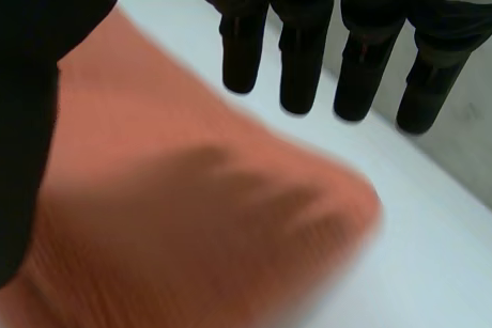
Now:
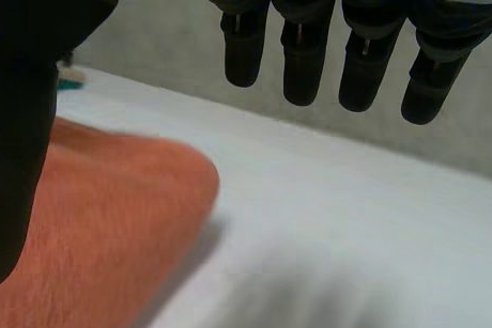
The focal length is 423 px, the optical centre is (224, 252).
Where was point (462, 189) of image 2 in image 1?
[457, 203]
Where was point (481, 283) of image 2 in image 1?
[431, 280]
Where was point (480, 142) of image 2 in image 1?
out of view
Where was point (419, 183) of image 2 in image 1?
[421, 179]
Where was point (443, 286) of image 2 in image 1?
[394, 266]
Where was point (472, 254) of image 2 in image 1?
[435, 255]
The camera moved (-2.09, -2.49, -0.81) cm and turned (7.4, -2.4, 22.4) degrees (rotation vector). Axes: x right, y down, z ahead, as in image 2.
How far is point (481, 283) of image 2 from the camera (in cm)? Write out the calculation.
Match in image 1: (431, 280)
Lens distortion: small
Corrected for the turn = (431, 280) rotated by (-7.4, 2.4, -22.4) degrees = (460, 248)
Parallax in y = 248 − 283 = -35 px
Pixels from centre = 248 − 252 = -4 px
Depth = (focal length × move down − pixels from centre × move ahead) ÷ parallax = (423 × (-2.49) − (-4) × (-0.81)) ÷ (-35) = (-1053.27 − 3.24) ÷ (-35) = -1056.51 ÷ (-35) = 30.2 cm
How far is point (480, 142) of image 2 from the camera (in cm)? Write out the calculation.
Match in image 1: out of view, so can't triangulate
Depth ≈ 55.5 cm
